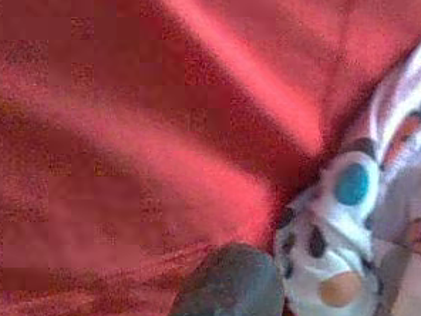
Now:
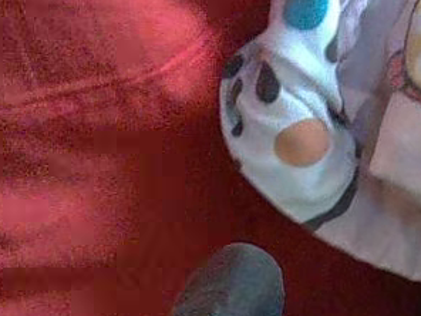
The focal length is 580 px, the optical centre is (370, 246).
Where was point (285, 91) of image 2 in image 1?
[330, 250]
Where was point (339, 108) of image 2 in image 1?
[369, 260]
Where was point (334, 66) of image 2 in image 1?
[370, 232]
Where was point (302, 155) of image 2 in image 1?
[339, 299]
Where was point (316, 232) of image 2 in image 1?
out of view
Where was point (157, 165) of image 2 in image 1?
hidden
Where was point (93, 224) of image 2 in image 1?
out of view
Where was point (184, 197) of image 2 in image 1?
out of view
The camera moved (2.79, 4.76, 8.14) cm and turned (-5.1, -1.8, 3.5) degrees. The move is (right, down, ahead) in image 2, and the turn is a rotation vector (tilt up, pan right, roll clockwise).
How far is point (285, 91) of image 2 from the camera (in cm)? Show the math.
In image 1: (330, 250)
Lens distortion: small
Without the rotation = (330, 250) rotated by (5.1, 1.8, -3.5) degrees = (347, 200)
Shift in y = 200 - 91 = 109 px
Pixels from centre = 200 - 246 = -46 px
Depth = (focal length * move down - pixels from centre * move ahead) / shift = (580 * 4.76 - (-46) * 8.14) / 109 = (2760.8 - (-374.44)) / 109 = 3135.24 / 109 = 28.8 cm
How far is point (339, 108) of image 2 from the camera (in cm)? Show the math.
In image 1: (369, 260)
Lens distortion: small
Without the rotation = (369, 260) rotated by (5.1, 1.8, -3.5) degrees = (387, 208)
Shift in y = 208 - 108 = 100 px
Pixels from centre = 208 - 246 = -38 px
Depth = (focal length * move down - pixels from centre * move ahead) / shift = (580 * 4.76 - (-38) * 8.14) / 100 = (2760.8 - (-309.32)) / 100 = 3070.12 / 100 = 30.7 cm
